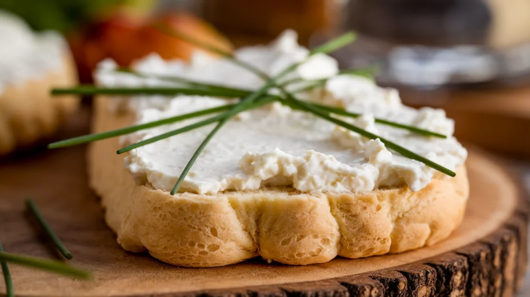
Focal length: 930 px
Looking through the camera, the blurred orange object is about 13.6 inches away.
Between point <35, 18> and the toasted bread slice at <265, 216>, the one that lies farther from the camera is point <35, 18>.
Going straight from the blurred orange object at <140, 41> to the toasted bread slice at <265, 216> covers 6.5 inches.
Of point <243, 229> and point <31, 150>, the one nearer the lens is point <243, 229>.
The range from the camera to the white cheese spread at <281, 129> is 8.9 inches.
Point <324, 225> lies at roughly 7.7 inches from the camera.
Straight-line distance, point <35, 18> to the white cheese spread at <281, 129>: 8.8 inches.
